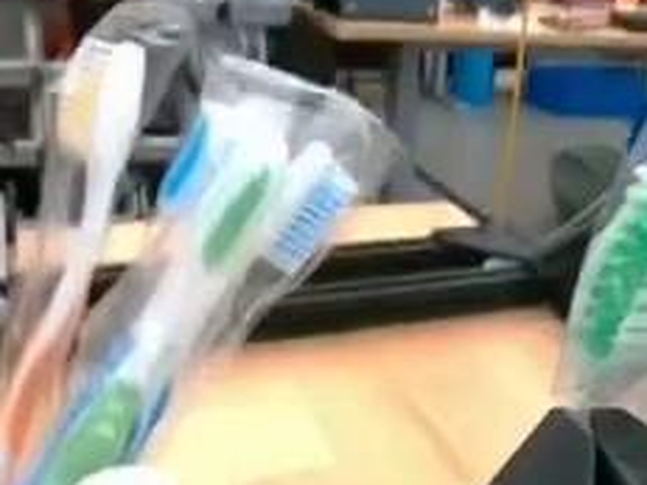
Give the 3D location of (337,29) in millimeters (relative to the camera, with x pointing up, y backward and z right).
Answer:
(453, -1982, 40)

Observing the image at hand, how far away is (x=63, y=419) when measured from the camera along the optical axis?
0.748 ft

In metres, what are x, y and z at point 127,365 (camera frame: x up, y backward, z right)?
(-0.028, -0.216, -0.043)

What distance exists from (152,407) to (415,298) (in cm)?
29.6

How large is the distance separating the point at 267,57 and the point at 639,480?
2.058m

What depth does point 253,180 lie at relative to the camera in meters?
0.196

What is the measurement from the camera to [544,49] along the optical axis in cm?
211.0

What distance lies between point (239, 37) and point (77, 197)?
183.4 centimetres

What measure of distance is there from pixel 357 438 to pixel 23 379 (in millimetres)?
186

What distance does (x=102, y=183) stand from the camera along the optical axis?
0.735 feet

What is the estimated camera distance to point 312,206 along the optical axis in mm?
215

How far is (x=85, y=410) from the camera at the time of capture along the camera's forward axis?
0.721ft

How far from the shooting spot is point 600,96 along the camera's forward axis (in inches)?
141.52

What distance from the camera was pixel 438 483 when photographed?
0.361m

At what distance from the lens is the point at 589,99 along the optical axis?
361.5cm

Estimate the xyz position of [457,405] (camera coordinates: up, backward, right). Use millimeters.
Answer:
(-76, -417, 63)
